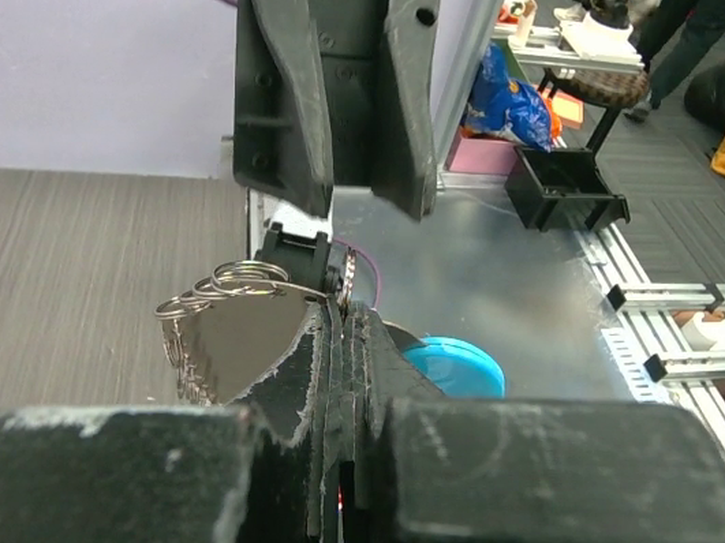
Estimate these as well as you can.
From the look of it, the surface at (47, 203) is 699 millimeters from the camera.
Along the camera's viewing axis, the surface at (59, 195) is 714 millimeters out.
Relative to the camera, the surface at (358, 254) sits at a depth of 739 millimeters.
In the real scene, the surface at (389, 269) and the surface at (358, 254) are separated by 48 millimeters, point to point.
The depth of the surface at (389, 269) is 732 millimeters.
Between the surface at (466, 183) and the surface at (695, 238), the nearer to the camera turns out to be the surface at (466, 183).
The estimated depth of the surface at (55, 254) from the camera is 650 millimeters.
